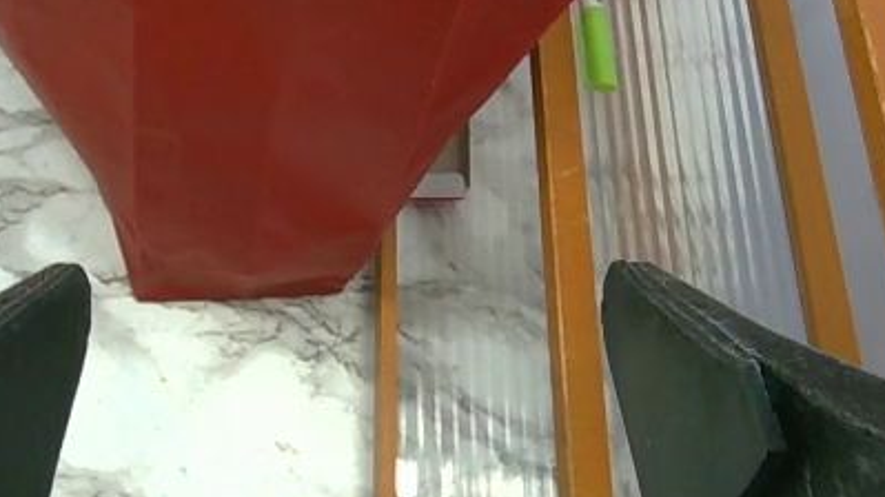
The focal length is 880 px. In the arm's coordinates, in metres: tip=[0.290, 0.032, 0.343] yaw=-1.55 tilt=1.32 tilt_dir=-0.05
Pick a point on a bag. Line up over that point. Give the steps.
Bag: pixel (256, 69)
Going straight down, the gripper lands at: (200, 472)
Gap right in the image ≈ -0.002 m
Gap up in the image ≈ 0.122 m
Image right, in the arm's axes = (cos(yaw), sin(yaw)) = (cos(-1.55), sin(-1.55)) = (0.021, -1.000)
Image up, in the arm's axes = (-sin(yaw), cos(yaw)) = (1.000, 0.021)
Move = gap right × image right + gap up × image up = -0.002 × (0.021, -1.000) + 0.122 × (1.000, 0.021) = (0.122, 0.005) m
Goal = tip + move = (0.290, 0.032) + (0.122, 0.005) = (0.412, 0.037) m
Distance to move = √(0.122² + 0.005²) = 0.122 m
Lined up already (within 0.02 m)? 0.122 ≥ 0.02, so no
